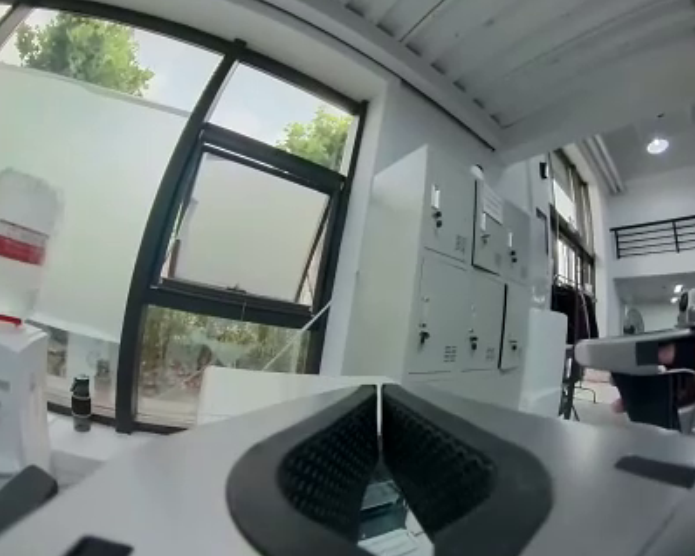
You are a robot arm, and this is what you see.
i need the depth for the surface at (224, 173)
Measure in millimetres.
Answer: Estimated at 1365 mm.
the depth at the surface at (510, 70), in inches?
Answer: I'd say 53.6 in.
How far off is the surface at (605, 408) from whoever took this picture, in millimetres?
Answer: 2139 mm, roughly.
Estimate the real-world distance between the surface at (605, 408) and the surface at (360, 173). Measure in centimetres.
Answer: It comes to 377.5 cm.
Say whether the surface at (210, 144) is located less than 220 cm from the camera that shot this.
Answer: Yes
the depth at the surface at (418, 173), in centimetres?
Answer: 98.0 cm.
